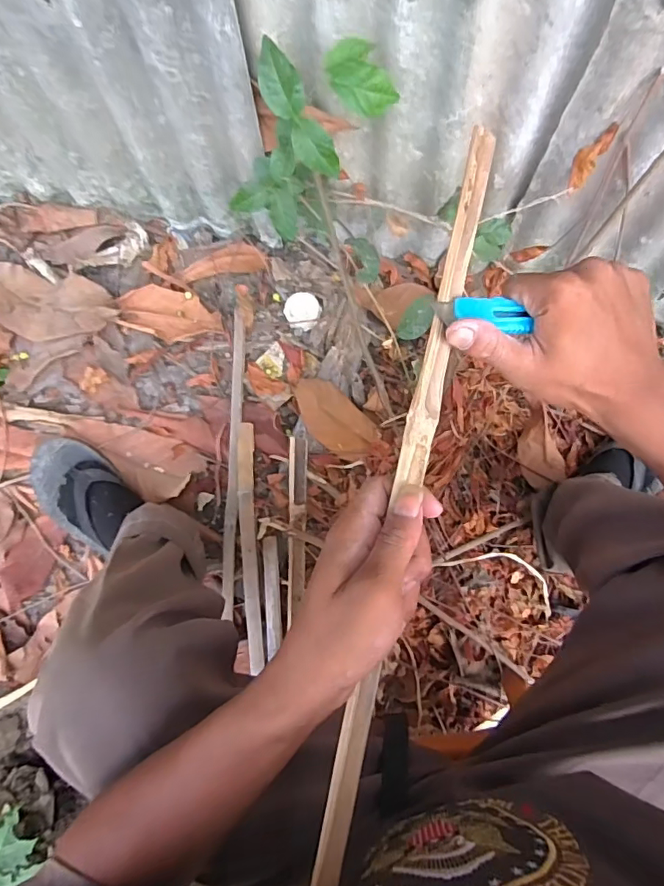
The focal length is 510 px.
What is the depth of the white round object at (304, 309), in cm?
81.2
